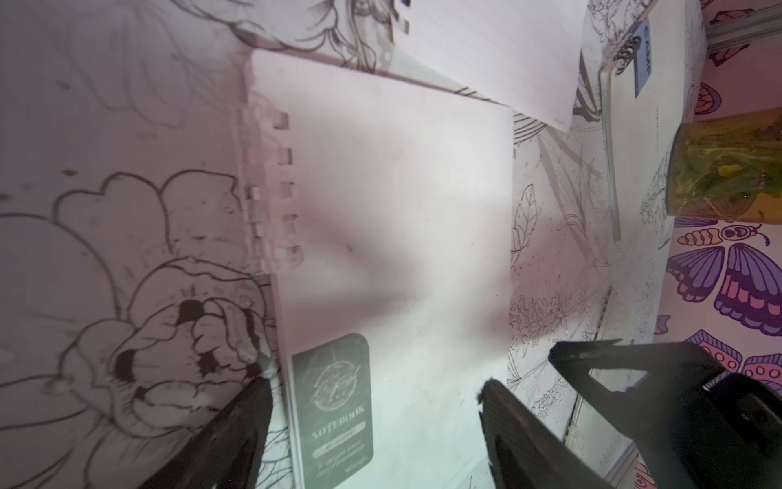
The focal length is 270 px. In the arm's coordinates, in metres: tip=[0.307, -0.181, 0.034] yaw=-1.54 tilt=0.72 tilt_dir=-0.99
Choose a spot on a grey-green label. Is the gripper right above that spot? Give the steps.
Grey-green label: pixel (334, 406)
Where the gripper would land: (344, 363)
Error right in the image ≈ -0.005 m
Error up in the image ≈ -0.017 m
Image right, in the arm's axes = (cos(yaw), sin(yaw)) = (cos(-1.54), sin(-1.54)) = (0.031, -1.000)
Image up, in the arm's axes = (-sin(yaw), cos(yaw)) = (1.000, 0.031)
Move = error right × image right + error up × image up = -0.005 × (0.031, -1.000) + (-0.017) × (1.000, 0.031) = (-0.017, 0.004) m
Target = tip + move = (0.307, -0.181) + (-0.017, 0.004) = (0.290, -0.177) m
Length of the move = √((-0.017)² + 0.004²) = 0.017 m
Lined up (within 0.02 m)? 0.017 < 0.02, so yes
